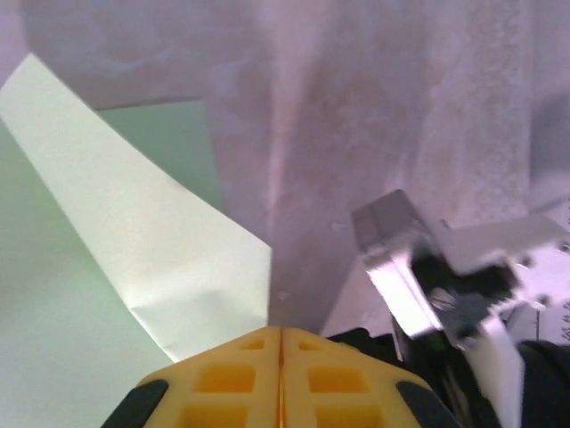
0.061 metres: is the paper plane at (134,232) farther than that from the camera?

yes

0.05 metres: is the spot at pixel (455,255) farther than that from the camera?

yes

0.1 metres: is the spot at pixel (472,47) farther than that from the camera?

yes

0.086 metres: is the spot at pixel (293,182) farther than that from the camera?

yes

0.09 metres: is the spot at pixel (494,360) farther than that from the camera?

yes

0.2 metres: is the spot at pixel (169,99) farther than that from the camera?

no

